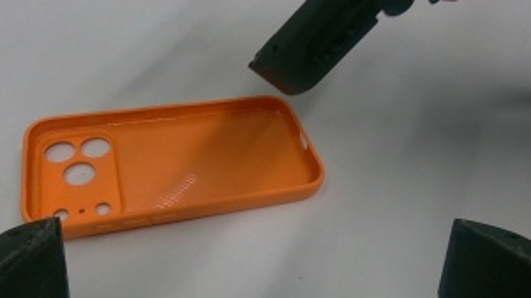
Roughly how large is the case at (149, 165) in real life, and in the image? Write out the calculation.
Real size ≈ 16.0 cm
Opposite edges: (22, 184), (310, 141)
Apparent size = √((310 − 22)² + (184 − 141)²) = 291 px
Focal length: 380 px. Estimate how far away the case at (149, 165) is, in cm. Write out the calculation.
Distance = focal length × real size / apparent size = 380 × 16.0 / 291 = 20.9 cm
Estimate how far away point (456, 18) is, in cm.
33.5
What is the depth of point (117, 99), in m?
0.247
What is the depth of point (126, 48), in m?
0.281
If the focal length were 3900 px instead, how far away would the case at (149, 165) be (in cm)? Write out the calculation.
Distance = focal length × real size / apparent size = 3900 × 16.0 / 291 = 214.4 cm
